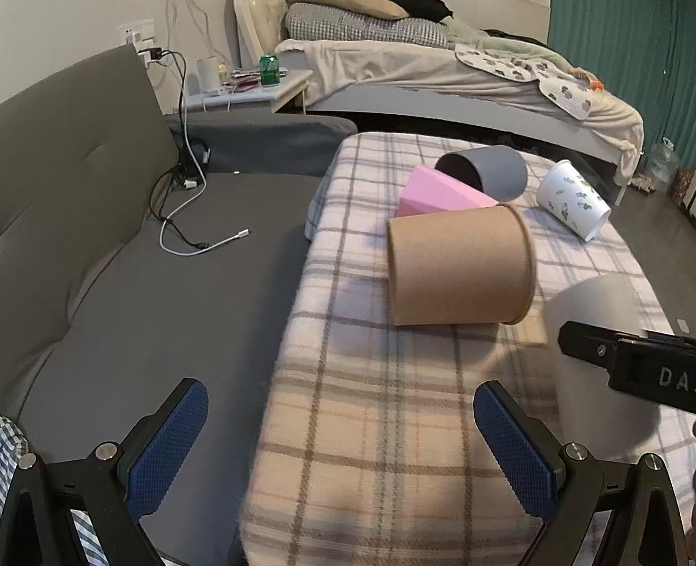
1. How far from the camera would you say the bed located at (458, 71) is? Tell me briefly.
Looks like 1183 millimetres.
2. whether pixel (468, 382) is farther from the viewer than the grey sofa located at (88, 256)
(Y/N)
N
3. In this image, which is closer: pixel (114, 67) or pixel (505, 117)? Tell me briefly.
That's pixel (114, 67).
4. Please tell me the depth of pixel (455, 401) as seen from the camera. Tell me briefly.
That's 192 millimetres.
